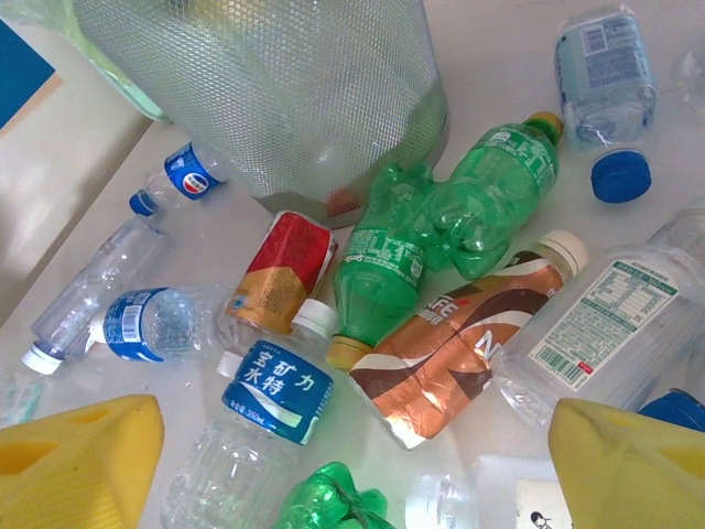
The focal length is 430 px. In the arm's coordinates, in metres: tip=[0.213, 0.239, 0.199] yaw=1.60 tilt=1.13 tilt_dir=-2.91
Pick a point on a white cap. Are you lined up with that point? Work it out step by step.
White cap: at (316, 316)
Going straight down, the gripper lands at: (473, 499)
Error right in the picture ≈ -0.090 m
Error up in the picture ≈ 0.118 m
Picture right, in the arm's axes = (cos(yaw), sin(yaw)) = (cos(1.60), sin(1.60)) = (-0.029, 1.000)
Picture up, in the arm's axes = (-sin(yaw), cos(yaw)) = (-1.000, -0.029)
Move = error right × picture right + error up × picture up = -0.090 × (-0.029, 1.000) + 0.118 × (-1.000, -0.029) = (-0.115, -0.093) m
Goal = tip + move = (0.213, 0.239) + (-0.115, -0.093) = (0.098, 0.146) m
Length of the move = √((-0.115)² + (-0.093)²) = 0.148 m
Lined up (within 0.02 m)? 0.148 ≥ 0.02, so no
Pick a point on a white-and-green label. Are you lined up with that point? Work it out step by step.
White-and-green label: at (632, 291)
Going straight down, the gripper lands at: (473, 499)
Error right in the picture ≈ 0.089 m
Error up in the picture ≈ 0.082 m
Picture right, in the arm's axes = (cos(yaw), sin(yaw)) = (cos(1.60), sin(1.60)) = (-0.029, 1.000)
Picture up, in the arm's axes = (-sin(yaw), cos(yaw)) = (-1.000, -0.029)
Move = error right × picture right + error up × picture up = 0.089 × (-0.029, 1.000) + 0.082 × (-1.000, -0.029) = (-0.085, 0.087) m
Goal = tip + move = (0.213, 0.239) + (-0.085, 0.087) = (0.128, 0.326) m
Length of the move = √((-0.085)² + 0.087²) = 0.122 m
Lined up (within 0.02 m)? 0.122 ≥ 0.02, so no
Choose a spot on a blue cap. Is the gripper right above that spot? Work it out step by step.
Blue cap: at (620, 173)
Going straight down, the gripper lands at: (473, 499)
Error right in the picture ≈ 0.116 m
Error up in the picture ≈ 0.177 m
Picture right, in the arm's axes = (cos(yaw), sin(yaw)) = (cos(1.60), sin(1.60)) = (-0.029, 1.000)
Picture up, in the arm's axes = (-sin(yaw), cos(yaw)) = (-1.000, -0.029)
Move = error right × picture right + error up × picture up = 0.116 × (-0.029, 1.000) + 0.177 × (-1.000, -0.029) = (-0.180, 0.111) m
Goal = tip + move = (0.213, 0.239) + (-0.180, 0.111) = (0.033, 0.350) m
Length of the move = √((-0.180)² + 0.111²) = 0.211 m
Lined up (within 0.02 m)? 0.211 ≥ 0.02, so no
